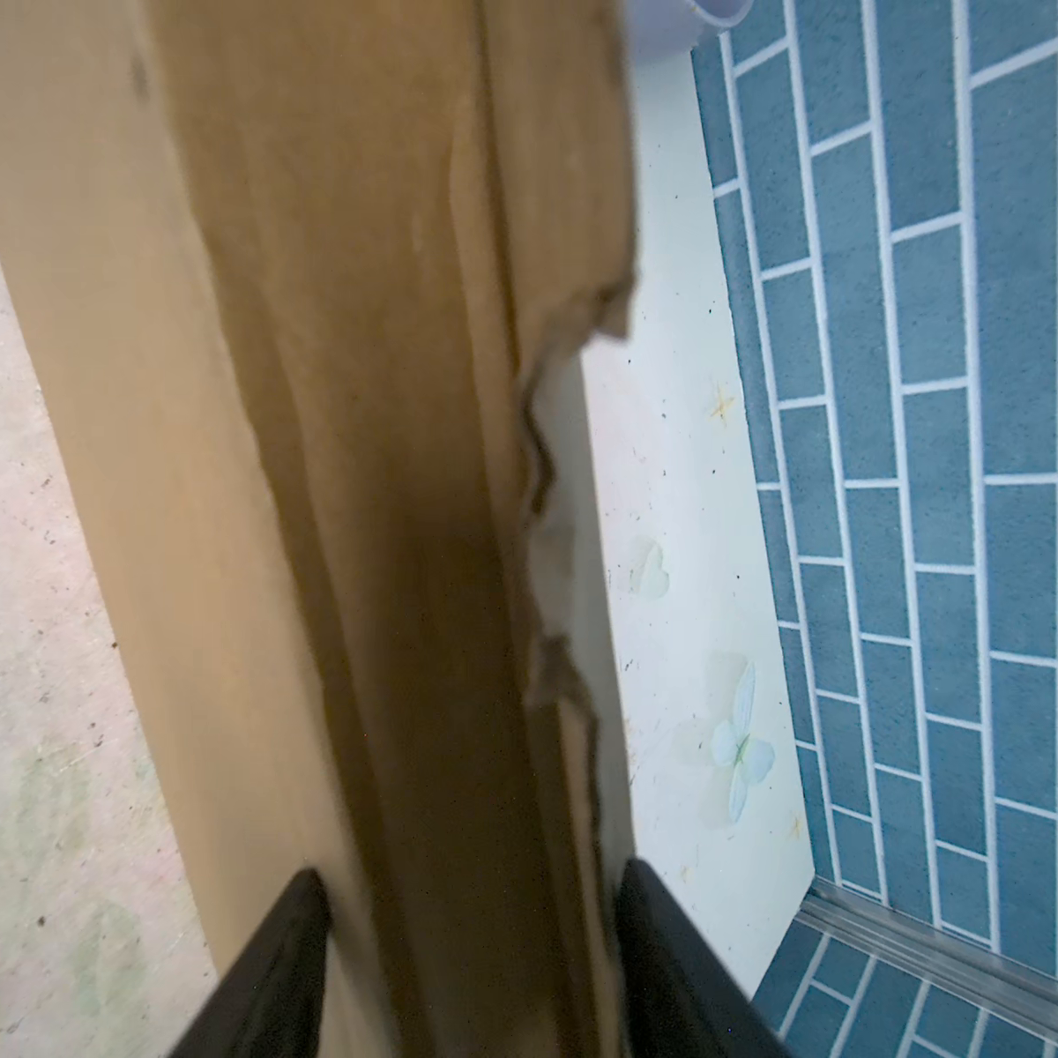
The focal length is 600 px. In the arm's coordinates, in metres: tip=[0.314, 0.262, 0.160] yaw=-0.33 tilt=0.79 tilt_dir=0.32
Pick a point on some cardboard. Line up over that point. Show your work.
Cardboard: at (315, 204)
Where the gripper would land: (455, 895)
Offset right in the picture ≈ -0.032 m
Offset up in the picture ≈ 0.084 m
Picture right, in the arm's axes = (cos(yaw), sin(yaw)) = (cos(-0.33), sin(-0.33)) = (0.946, -0.324)
Picture up, in the arm's axes = (-sin(yaw), cos(yaw)) = (0.324, 0.946)
Move = offset right × picture right + offset up × picture up = -0.032 × (0.946, -0.324) + 0.084 × (0.324, 0.946) = (-0.003, 0.090) m
Target = tip + move = (0.314, 0.262) + (-0.003, 0.090) = (0.311, 0.352) m
Length of the move = √((-0.003)² + 0.090²) = 0.090 m
Lined up before the move (within 0.02 m)? 0.090 ≥ 0.02, so no
